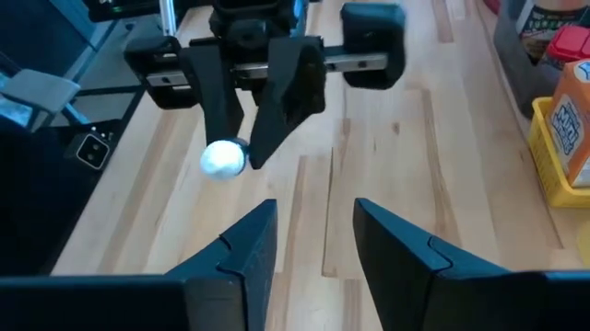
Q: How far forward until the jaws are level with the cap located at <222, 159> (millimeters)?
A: 20
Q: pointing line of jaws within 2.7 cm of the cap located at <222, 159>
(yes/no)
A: no
